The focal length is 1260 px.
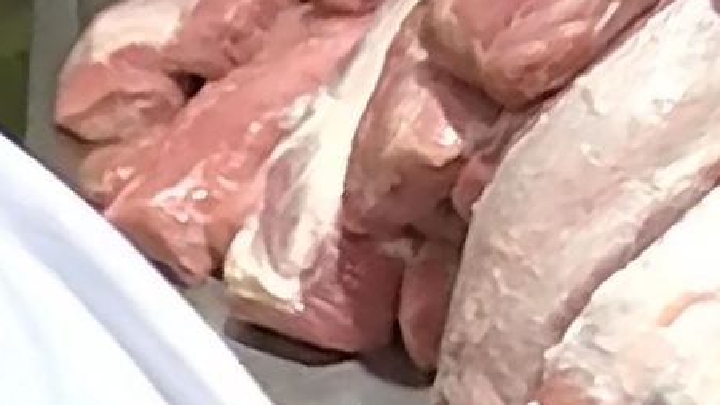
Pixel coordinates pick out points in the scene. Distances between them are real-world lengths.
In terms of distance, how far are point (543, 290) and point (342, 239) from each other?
9.63 inches

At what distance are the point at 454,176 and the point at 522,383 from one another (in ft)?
0.52

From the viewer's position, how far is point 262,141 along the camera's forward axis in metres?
1.04

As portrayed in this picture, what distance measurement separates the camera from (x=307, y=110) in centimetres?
100.1

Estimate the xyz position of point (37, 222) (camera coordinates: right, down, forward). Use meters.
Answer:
(-0.061, 0.003, 0.256)

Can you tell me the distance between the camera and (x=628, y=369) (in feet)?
2.06

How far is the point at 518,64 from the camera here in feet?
2.41

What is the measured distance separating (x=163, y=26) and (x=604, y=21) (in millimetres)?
735

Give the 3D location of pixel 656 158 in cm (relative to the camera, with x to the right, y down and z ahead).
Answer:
(15.9, -2.3, 66.7)

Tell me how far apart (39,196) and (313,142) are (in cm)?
68.9

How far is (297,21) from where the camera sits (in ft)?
4.20

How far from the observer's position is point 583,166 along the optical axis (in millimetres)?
678

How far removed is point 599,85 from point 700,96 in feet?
0.19

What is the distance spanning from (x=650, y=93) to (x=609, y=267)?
0.10 metres

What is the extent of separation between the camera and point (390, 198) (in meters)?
0.83

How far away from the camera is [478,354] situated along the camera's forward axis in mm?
706

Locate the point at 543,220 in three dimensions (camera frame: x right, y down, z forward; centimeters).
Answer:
(10.0, 1.0, 68.4)

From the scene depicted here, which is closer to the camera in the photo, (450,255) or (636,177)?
(636,177)

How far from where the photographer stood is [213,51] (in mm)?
1294
